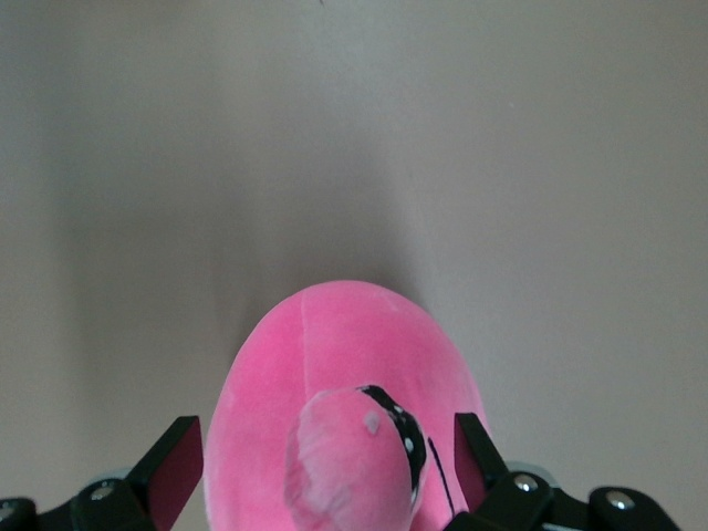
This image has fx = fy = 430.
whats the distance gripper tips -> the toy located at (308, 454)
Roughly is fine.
Something like 0.02 m.
